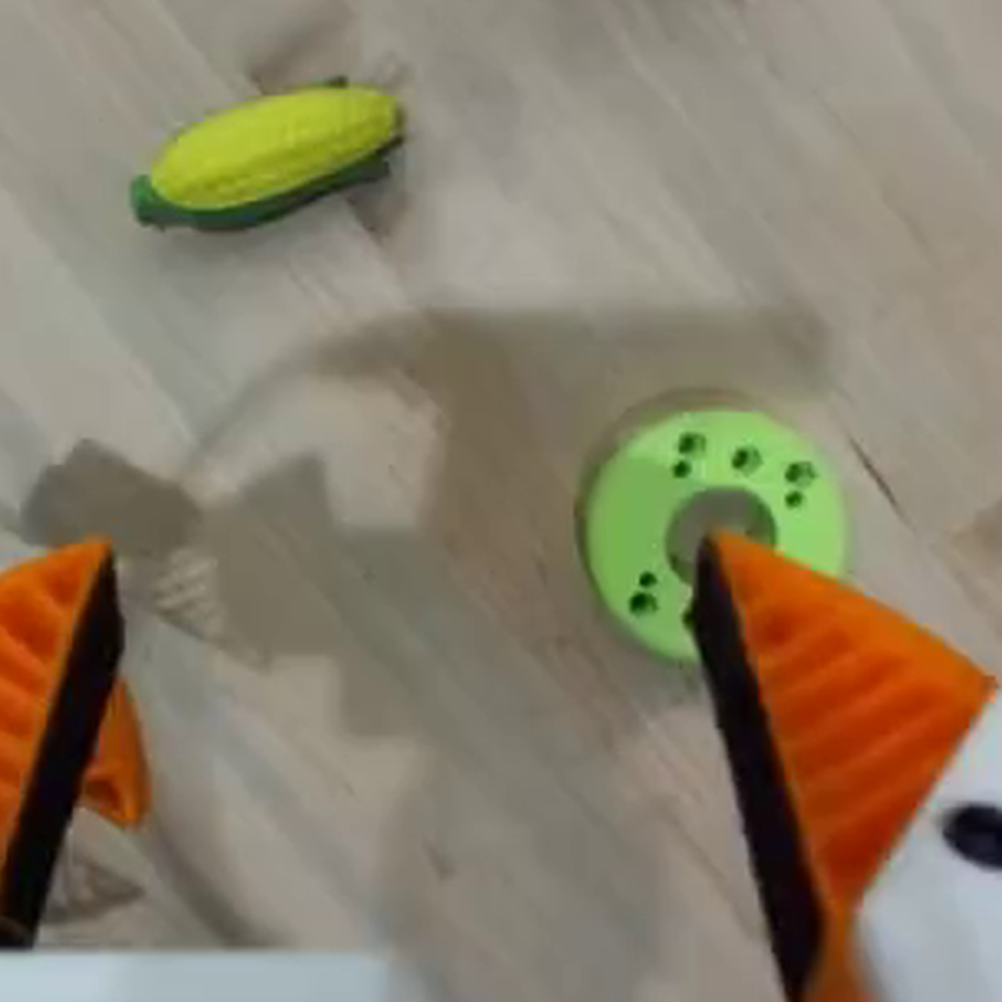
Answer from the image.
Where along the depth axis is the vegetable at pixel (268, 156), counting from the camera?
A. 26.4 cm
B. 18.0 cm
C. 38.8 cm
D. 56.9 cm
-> C
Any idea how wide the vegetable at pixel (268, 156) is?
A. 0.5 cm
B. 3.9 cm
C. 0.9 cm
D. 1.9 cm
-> B
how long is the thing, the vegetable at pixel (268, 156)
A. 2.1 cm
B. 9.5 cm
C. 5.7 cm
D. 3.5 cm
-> B
